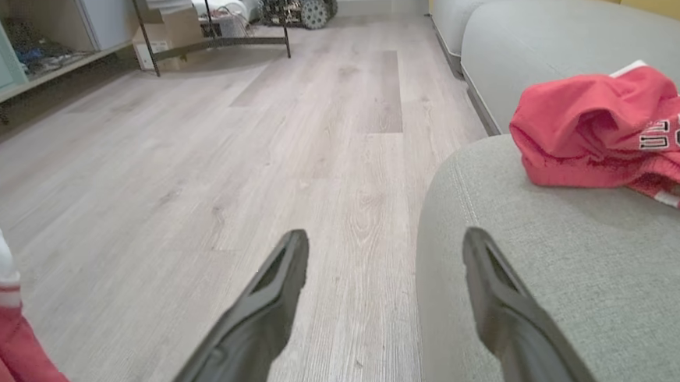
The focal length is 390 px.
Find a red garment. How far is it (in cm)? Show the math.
Location: (610, 132)
Endpoints: (633, 189), (652, 69)
Size in pixels = √((652 − 633)² + (189 − 69)²) = 121 px
Real size ≈ 10.7 cm
Distance from the camera = focal length × real size / size in pixels = 390 × 10.7 / 121 = 34.5 cm
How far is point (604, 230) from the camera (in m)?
0.324
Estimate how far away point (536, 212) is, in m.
0.361
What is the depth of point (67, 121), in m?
1.638
